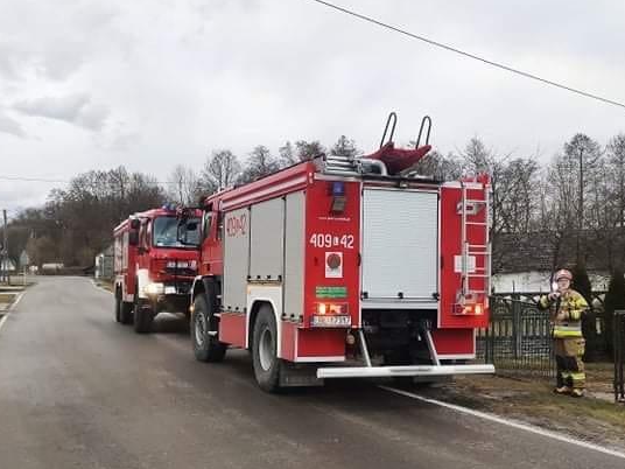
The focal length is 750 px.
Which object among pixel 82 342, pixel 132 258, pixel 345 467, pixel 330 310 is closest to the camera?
pixel 345 467

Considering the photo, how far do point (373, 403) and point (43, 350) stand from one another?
8536 mm

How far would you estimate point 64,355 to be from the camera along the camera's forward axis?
14.1 metres

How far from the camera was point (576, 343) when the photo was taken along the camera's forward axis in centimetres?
957

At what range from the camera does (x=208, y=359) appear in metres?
12.6

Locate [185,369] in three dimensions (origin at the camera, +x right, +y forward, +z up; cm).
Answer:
(-199, 1195, -213)

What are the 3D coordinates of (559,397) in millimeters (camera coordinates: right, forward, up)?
(3081, 9367, -2031)

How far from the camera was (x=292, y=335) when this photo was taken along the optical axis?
878 centimetres

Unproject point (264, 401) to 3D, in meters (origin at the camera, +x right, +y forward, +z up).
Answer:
(-0.57, 8.98, -1.99)

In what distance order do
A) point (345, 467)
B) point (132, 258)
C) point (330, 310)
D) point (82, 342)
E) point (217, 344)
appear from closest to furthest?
point (345, 467) < point (330, 310) < point (217, 344) < point (82, 342) < point (132, 258)

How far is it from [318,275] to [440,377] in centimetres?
275

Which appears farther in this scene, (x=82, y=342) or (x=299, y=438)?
(x=82, y=342)

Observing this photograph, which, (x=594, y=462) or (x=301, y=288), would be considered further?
(x=301, y=288)

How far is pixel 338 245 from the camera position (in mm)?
8691

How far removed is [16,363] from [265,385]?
572 cm

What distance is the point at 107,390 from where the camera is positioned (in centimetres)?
994

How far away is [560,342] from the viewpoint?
9.65 metres

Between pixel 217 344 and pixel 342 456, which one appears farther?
pixel 217 344

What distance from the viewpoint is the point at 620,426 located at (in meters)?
7.63

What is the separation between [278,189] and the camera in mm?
9463

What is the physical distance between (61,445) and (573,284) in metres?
14.2

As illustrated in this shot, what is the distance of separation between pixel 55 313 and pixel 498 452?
2367 centimetres

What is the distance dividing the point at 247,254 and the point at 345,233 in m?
2.13
